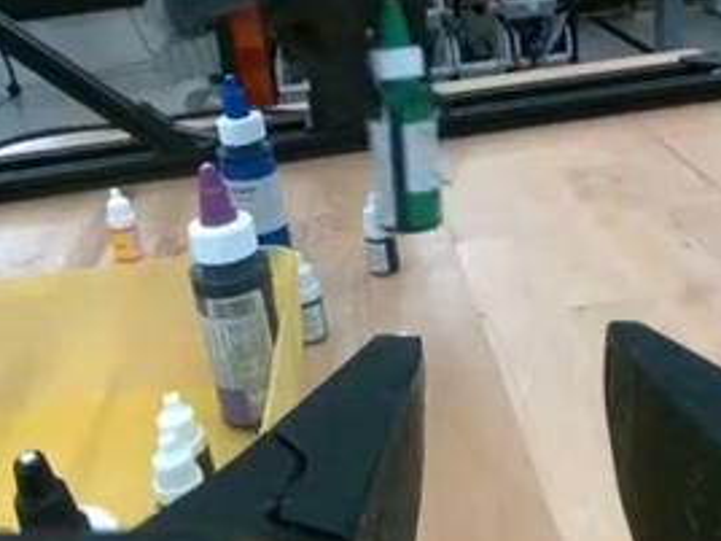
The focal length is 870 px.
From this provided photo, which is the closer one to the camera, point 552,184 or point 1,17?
point 552,184

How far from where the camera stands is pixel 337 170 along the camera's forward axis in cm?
70.4

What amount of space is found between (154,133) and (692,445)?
2.303ft

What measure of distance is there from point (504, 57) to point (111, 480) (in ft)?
7.101

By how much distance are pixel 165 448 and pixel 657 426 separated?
0.260 meters

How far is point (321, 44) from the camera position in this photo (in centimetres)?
42.4

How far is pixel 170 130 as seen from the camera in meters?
0.736

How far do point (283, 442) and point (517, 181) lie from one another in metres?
0.576

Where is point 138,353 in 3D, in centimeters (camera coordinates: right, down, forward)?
(-10.7, 4.0, 43.8)

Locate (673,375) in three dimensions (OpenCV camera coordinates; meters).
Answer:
(0.032, 0.011, 0.087)

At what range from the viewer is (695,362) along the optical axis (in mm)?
90

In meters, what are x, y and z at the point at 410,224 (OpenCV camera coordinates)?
(0.027, -0.025, 0.459)

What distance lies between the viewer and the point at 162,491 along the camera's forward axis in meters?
0.321

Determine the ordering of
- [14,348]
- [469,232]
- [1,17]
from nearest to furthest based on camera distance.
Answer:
[14,348] < [469,232] < [1,17]

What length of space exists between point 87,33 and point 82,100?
3167 mm

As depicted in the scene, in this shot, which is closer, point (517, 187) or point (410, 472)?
point (410, 472)

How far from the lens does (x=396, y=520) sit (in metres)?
0.080

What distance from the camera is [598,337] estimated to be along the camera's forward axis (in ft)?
1.401

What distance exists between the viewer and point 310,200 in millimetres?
656

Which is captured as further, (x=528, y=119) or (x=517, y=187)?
(x=528, y=119)

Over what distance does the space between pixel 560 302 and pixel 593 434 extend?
0.115 meters

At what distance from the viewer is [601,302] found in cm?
45.6

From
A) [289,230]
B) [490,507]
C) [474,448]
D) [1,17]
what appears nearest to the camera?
[490,507]
